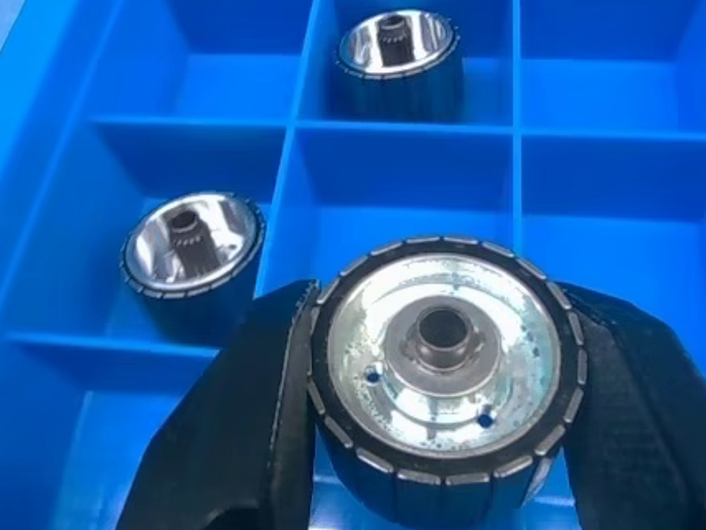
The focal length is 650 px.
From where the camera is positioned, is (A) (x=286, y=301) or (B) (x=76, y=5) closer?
(A) (x=286, y=301)

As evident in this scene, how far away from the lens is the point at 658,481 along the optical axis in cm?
6.5

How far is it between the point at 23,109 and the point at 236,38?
0.273 feet

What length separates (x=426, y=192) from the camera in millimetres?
166

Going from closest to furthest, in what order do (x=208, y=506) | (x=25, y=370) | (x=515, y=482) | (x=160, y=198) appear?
(x=208, y=506), (x=515, y=482), (x=25, y=370), (x=160, y=198)

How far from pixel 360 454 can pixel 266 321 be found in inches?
0.81

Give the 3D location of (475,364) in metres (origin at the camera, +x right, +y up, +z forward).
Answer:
(0.017, -0.013, 0.089)

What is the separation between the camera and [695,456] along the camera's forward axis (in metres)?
0.062

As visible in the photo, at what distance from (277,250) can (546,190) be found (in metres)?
0.068

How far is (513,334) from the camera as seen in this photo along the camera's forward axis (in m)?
0.092

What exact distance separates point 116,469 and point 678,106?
17.1 cm

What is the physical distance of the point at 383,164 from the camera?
16.0 cm

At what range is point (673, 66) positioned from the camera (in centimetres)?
18.4

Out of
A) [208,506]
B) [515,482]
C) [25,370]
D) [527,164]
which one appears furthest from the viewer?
[527,164]

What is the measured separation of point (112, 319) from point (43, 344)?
1.47 inches

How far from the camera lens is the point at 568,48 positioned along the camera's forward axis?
18.7 centimetres

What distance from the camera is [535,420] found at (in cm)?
8.4

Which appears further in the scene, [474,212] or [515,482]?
[474,212]

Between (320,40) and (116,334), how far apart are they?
9.2 centimetres

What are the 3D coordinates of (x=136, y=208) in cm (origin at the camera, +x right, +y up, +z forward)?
(-5.8, 1.5, 17.5)

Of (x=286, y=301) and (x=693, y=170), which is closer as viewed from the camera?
(x=286, y=301)

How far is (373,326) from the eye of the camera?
3.72 inches

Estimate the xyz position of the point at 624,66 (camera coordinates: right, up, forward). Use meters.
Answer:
(0.079, 0.058, 0.188)
